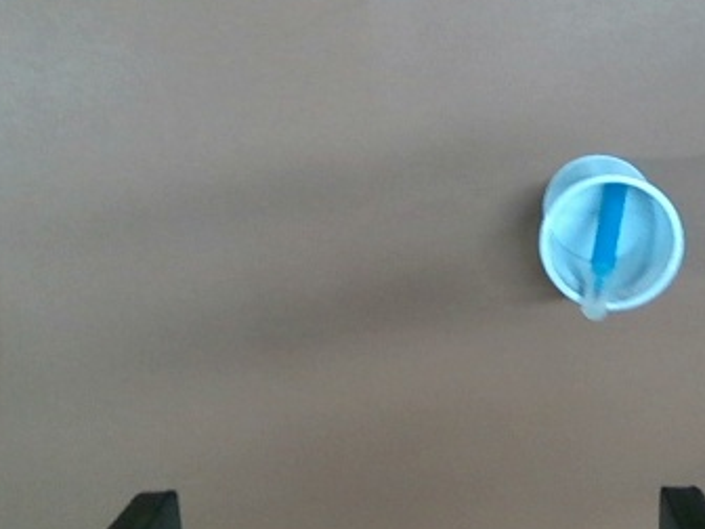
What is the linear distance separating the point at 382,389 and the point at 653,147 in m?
0.288

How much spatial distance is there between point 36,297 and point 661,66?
0.534 meters

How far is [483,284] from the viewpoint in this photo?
630mm

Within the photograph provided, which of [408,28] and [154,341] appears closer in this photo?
[408,28]

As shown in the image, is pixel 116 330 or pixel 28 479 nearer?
pixel 116 330

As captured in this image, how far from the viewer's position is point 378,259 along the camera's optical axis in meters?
0.643

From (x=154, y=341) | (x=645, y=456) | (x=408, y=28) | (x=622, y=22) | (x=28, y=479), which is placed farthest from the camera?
(x=28, y=479)

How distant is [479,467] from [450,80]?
314 millimetres

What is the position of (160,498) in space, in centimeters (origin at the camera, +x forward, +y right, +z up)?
(16.2, -3.5, -4.3)

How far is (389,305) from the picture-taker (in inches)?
25.65

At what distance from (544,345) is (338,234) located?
184 mm

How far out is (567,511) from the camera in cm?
66.5

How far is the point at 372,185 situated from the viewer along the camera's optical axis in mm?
629

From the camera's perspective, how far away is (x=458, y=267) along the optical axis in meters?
0.630

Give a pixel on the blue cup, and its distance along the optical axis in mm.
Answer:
[641,257], 557 mm

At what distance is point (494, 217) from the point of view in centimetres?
61.4

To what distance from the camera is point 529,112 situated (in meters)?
0.587

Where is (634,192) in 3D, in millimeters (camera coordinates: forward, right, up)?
(553, 200, 51)
